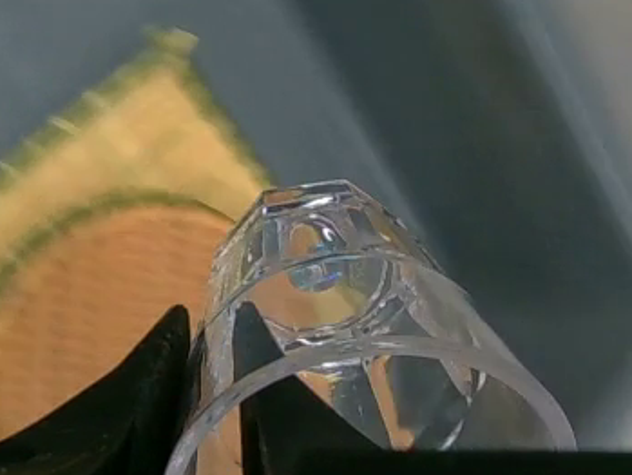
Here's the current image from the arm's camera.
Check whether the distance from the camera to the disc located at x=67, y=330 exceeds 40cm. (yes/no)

no

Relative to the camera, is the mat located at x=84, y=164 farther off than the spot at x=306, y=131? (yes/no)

no

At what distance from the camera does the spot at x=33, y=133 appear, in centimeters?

34.1cm

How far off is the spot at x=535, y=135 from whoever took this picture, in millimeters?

348mm

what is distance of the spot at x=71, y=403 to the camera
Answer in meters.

0.090m

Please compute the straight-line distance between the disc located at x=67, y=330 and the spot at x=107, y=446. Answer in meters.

0.269m

